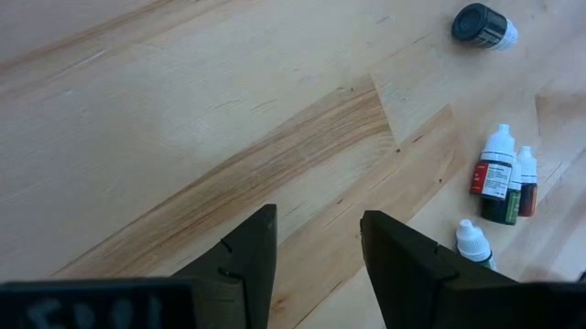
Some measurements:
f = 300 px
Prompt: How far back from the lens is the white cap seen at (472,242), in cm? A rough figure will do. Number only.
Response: 18

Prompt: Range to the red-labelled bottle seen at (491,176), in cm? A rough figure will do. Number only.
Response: 18

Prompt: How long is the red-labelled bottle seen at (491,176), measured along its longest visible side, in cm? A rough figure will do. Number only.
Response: 5

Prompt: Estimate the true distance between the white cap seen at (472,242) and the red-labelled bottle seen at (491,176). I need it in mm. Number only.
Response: 42

